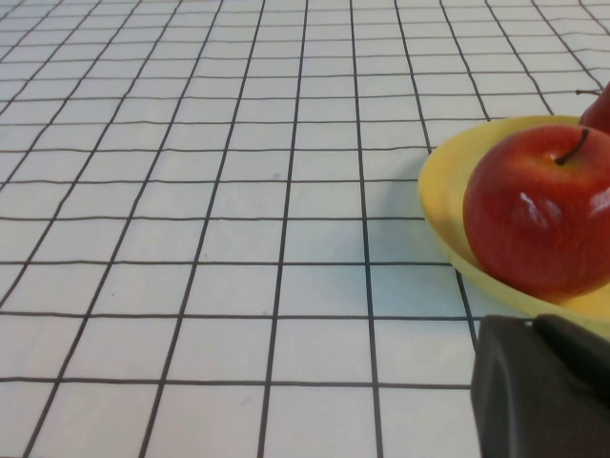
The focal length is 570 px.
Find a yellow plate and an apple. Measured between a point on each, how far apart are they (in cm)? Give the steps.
Yellow plate: at (448, 169), depth ≈ 36.4 cm
Apple: at (537, 209), depth ≈ 24.7 cm
Offset in the image plane ≈ 3.2 cm
Depth offset = 36.4 - 24.7 = 11.7 cm
Straight-line distance = sqrt(offset in the image plane^2 + depth offset^2) = sqrt(3.2^2 + 11.7^2) = 12.1 cm
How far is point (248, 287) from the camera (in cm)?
30.9
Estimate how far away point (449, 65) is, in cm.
50.4
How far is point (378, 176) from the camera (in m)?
0.382
